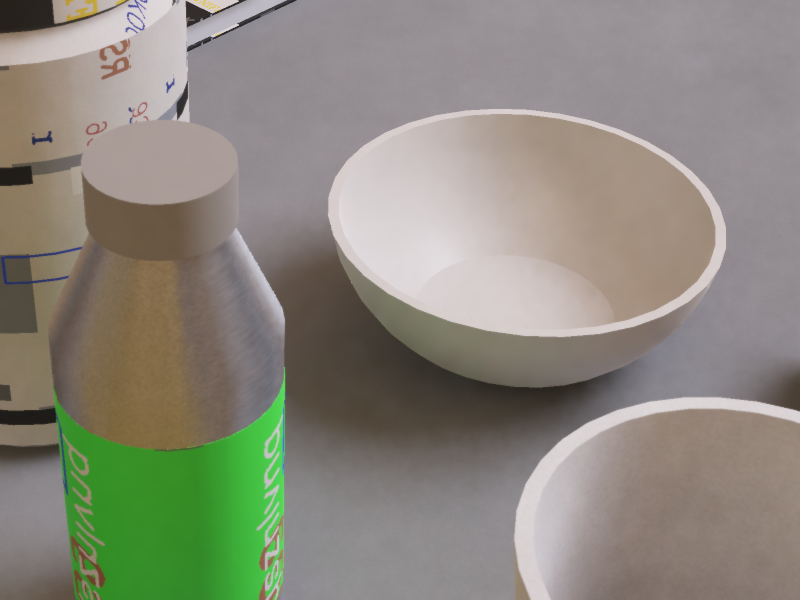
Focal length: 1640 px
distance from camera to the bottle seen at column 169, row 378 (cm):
32.0
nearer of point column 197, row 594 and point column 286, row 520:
point column 197, row 594
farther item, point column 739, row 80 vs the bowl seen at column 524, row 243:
point column 739, row 80
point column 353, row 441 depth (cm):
44.8
